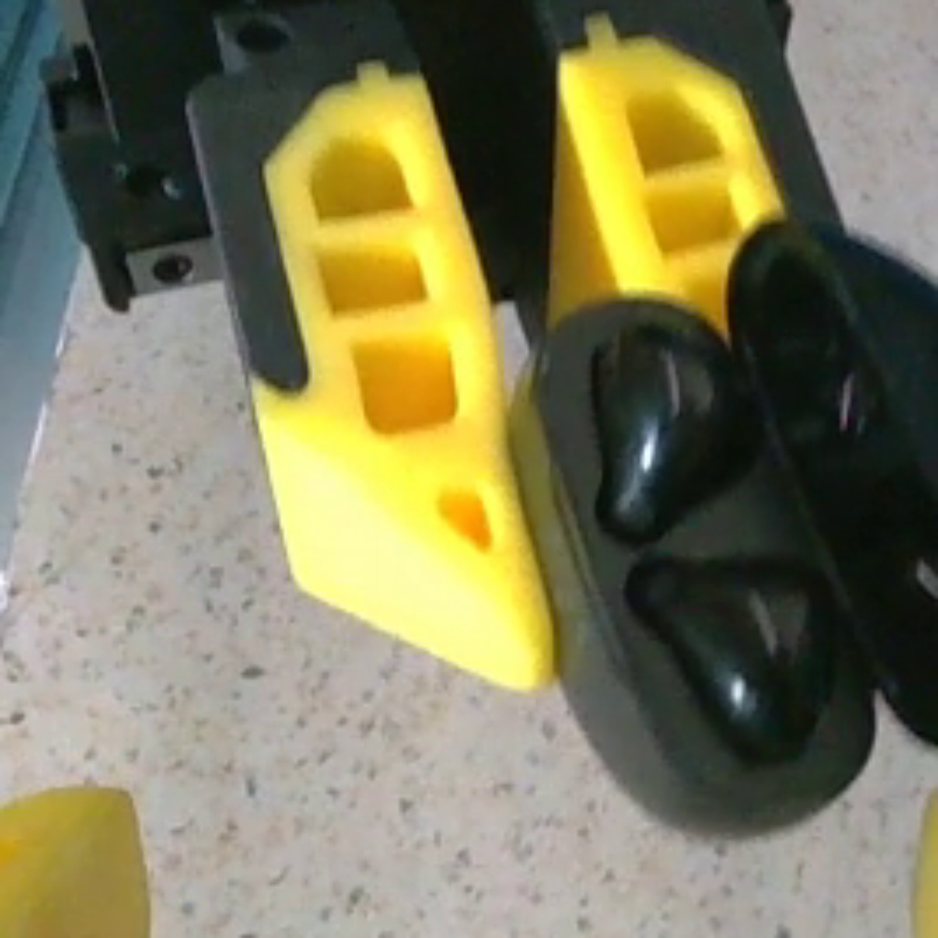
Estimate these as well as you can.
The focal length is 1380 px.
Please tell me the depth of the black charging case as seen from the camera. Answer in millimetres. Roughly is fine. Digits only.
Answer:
122
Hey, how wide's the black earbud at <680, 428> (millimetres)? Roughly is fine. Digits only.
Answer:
14
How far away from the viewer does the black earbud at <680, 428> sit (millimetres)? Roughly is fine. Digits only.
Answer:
118
